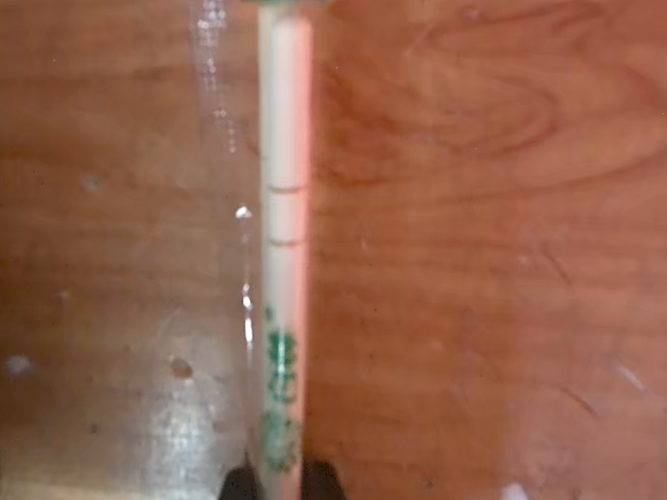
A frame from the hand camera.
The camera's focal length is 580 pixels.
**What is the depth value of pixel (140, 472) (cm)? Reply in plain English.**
The range from the camera to pixel (140, 472) is 10.5 centimetres.

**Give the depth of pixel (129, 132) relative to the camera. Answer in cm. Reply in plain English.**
The camera is separated from pixel (129, 132) by 8.8 centimetres.

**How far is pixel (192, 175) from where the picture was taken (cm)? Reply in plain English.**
Along the camera's viewing axis, pixel (192, 175) is 8.9 centimetres out.

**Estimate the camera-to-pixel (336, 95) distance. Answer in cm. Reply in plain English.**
From where the picture was taken, pixel (336, 95) is about 8.5 centimetres away.

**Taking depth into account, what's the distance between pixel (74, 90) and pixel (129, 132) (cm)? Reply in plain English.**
Straight-line distance, pixel (74, 90) to pixel (129, 132): 1.1 centimetres.

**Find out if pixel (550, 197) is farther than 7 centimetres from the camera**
yes

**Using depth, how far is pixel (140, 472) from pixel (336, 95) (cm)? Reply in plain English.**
Pixel (140, 472) and pixel (336, 95) are 7.1 centimetres apart.

